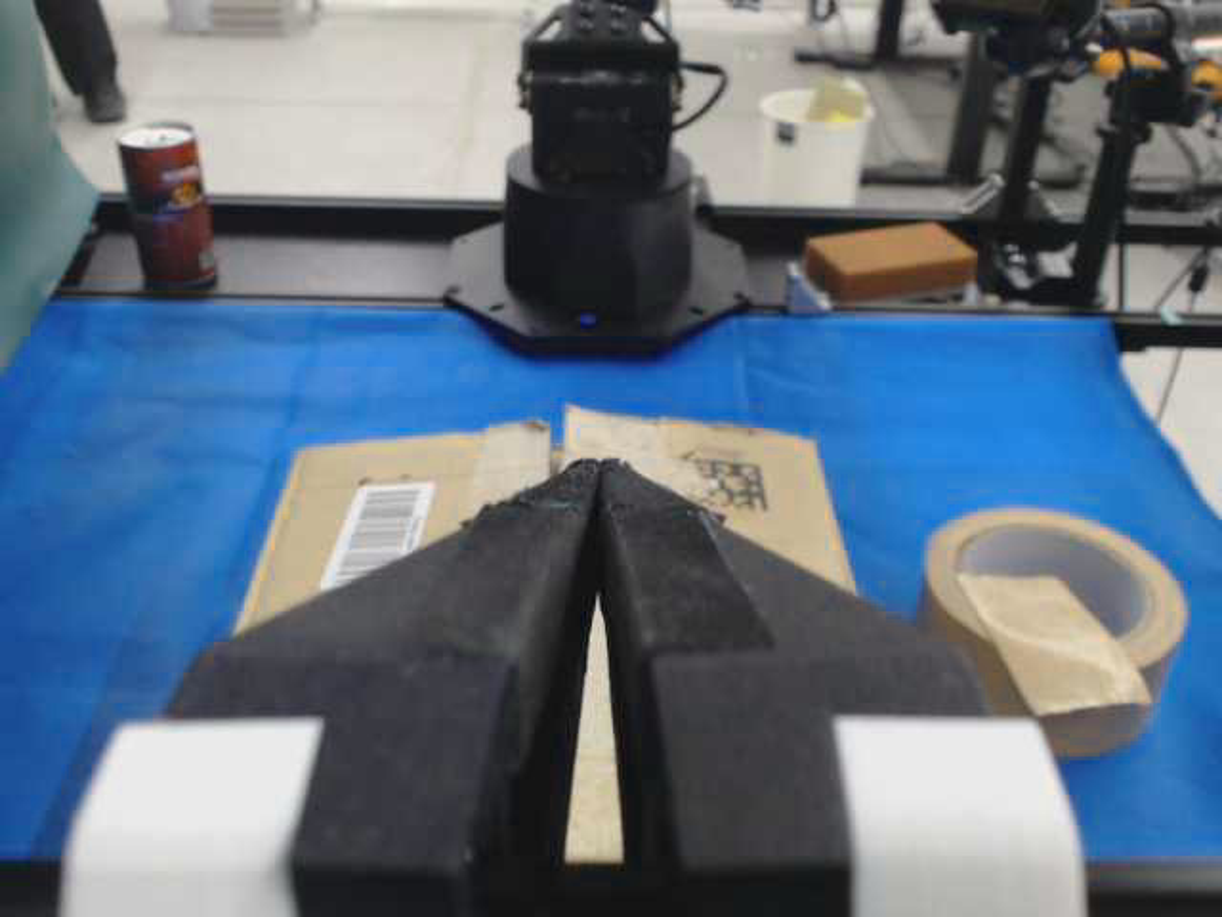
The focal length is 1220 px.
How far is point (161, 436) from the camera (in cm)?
69.0
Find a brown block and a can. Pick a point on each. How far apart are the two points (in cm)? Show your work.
Brown block: at (888, 258), depth ≈ 85.1 cm
Can: at (168, 201), depth ≈ 84.9 cm
Gap in the image plane ≈ 50.6 cm
Depth gap = 85.1 − 84.9 = 0.2 cm
Distance = √(gap in the image plane² + depth gap²) = √(50.6² + 0.2²) = 50.6 cm
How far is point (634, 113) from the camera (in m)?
0.74
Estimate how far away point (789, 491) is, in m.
0.46
